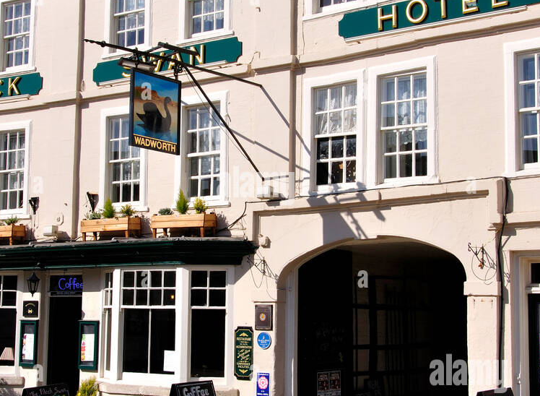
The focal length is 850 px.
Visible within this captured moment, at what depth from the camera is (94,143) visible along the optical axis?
1615cm

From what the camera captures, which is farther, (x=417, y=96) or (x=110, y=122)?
(x=110, y=122)

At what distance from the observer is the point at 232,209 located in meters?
14.4

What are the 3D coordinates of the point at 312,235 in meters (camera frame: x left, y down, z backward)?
(-0.67, 0.60, -13.57)

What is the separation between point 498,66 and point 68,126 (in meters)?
8.26

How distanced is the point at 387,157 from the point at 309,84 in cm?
186

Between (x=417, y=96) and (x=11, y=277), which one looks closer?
(x=417, y=96)

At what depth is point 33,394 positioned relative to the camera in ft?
44.0

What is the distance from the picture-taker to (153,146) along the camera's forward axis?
43.1 ft

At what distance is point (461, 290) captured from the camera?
17573mm

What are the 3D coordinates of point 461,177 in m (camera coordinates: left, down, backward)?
(-2.77, -0.30, -12.33)

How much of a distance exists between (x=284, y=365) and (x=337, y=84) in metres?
4.62

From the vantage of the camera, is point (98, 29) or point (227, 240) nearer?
point (227, 240)

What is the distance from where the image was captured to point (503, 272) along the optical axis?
38.3 ft

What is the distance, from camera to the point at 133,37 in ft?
53.0

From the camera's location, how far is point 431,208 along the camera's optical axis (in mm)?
12495

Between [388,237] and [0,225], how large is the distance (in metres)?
8.06

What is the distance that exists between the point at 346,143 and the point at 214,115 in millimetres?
2626

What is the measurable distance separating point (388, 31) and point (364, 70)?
695 mm

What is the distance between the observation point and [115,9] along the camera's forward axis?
53.8ft

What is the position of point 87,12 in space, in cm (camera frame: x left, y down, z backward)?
(357, -362, -1665)
